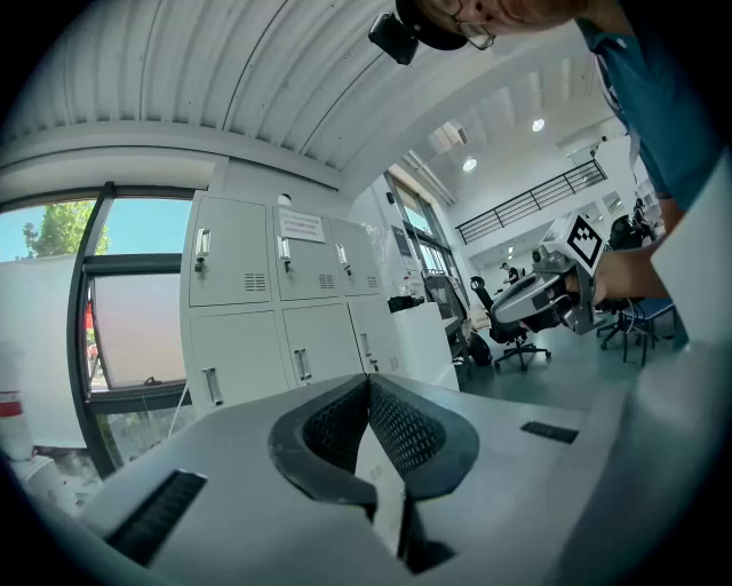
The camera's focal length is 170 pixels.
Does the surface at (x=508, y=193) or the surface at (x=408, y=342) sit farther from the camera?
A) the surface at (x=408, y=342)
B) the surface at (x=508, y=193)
B)
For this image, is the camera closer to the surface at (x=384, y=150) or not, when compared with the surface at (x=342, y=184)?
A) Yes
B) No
A)
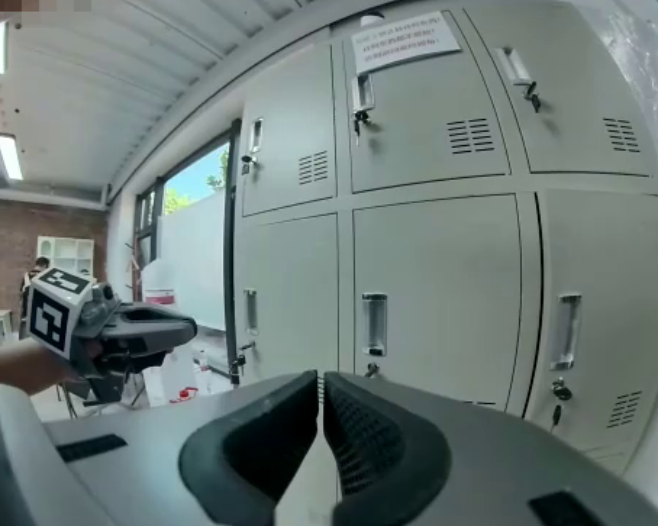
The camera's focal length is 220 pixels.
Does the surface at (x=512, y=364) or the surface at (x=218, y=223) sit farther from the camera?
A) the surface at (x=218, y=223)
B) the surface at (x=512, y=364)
A)
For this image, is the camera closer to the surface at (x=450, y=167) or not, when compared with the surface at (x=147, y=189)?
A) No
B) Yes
B)
